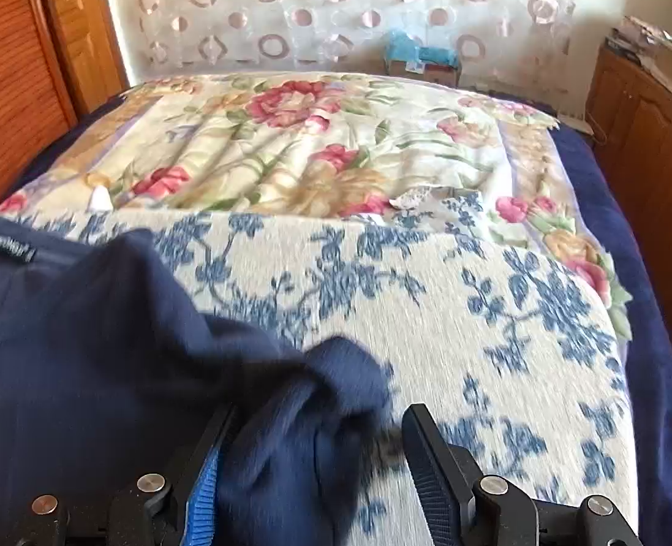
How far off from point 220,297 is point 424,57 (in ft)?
5.366

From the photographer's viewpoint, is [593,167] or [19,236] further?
[593,167]

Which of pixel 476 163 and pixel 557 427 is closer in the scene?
pixel 557 427

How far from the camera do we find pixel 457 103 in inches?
37.66

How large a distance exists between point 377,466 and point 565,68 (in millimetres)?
1940

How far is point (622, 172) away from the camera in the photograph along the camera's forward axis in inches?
47.01

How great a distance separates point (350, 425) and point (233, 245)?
0.112 metres

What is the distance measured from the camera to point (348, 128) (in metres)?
0.825

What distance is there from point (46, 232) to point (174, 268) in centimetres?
12.5

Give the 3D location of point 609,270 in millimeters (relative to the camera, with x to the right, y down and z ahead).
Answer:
(479, -19, 535)

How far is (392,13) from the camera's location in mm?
1400

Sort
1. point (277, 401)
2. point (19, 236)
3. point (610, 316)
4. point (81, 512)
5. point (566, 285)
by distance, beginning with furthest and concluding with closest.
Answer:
point (610, 316) → point (19, 236) → point (566, 285) → point (277, 401) → point (81, 512)

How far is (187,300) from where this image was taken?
12.9cm

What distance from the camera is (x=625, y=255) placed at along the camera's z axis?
0.562m

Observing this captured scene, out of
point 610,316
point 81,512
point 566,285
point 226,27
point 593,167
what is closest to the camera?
point 81,512

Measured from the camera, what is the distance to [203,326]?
124mm

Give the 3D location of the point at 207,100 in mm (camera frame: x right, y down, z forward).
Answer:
(-368, -517, 985)

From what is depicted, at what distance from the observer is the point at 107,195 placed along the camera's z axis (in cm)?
59.2

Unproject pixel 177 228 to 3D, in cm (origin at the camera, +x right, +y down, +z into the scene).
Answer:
(-8.6, -2.6, 19.4)

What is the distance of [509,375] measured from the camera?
13.2cm

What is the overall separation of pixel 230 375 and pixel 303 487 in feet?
0.133

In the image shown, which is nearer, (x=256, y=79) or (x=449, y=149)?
(x=449, y=149)

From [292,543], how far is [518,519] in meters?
0.059
